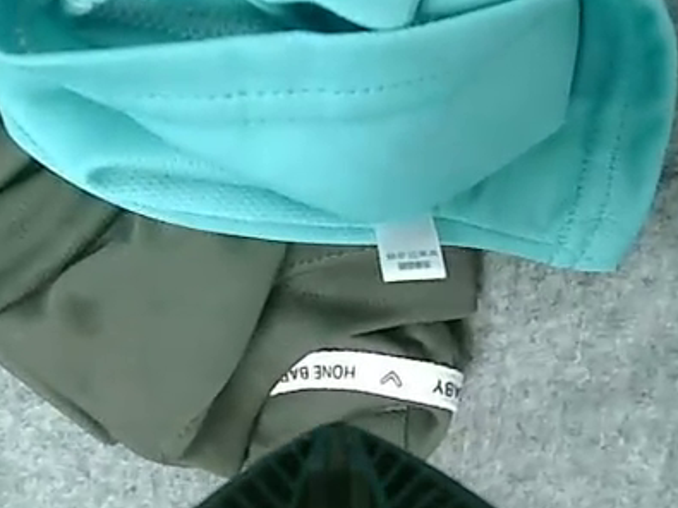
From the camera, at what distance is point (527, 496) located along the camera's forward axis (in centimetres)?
20.6

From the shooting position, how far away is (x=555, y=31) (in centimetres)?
16.5

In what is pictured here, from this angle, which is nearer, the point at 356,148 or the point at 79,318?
the point at 356,148

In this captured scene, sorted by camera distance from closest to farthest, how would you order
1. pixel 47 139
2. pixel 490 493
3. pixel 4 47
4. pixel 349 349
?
pixel 4 47, pixel 47 139, pixel 349 349, pixel 490 493

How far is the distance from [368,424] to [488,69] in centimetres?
10.0

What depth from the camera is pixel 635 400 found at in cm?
19.7

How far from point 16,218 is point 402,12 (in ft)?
0.30

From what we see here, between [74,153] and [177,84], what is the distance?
3.2cm

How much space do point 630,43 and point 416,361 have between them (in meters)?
0.09

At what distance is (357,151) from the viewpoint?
146mm

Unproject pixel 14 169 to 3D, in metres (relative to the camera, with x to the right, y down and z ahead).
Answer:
(-0.067, -0.017, 0.168)

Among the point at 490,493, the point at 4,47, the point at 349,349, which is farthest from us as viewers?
the point at 490,493

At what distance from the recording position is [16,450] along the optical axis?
8.96 inches

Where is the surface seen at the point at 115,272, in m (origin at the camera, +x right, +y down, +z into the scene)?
(-0.048, 0.004, 0.170)

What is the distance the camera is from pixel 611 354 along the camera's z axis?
0.643 ft

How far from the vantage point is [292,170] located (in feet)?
0.49

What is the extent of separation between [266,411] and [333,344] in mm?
28

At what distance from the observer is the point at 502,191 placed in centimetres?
17.6

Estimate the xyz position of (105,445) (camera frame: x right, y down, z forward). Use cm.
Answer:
(-6.7, 5.5, 22.4)

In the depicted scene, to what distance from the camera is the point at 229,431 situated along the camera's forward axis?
0.631ft

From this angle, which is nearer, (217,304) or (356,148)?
(356,148)

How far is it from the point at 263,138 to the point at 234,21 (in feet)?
0.08

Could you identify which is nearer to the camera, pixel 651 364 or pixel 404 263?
pixel 404 263
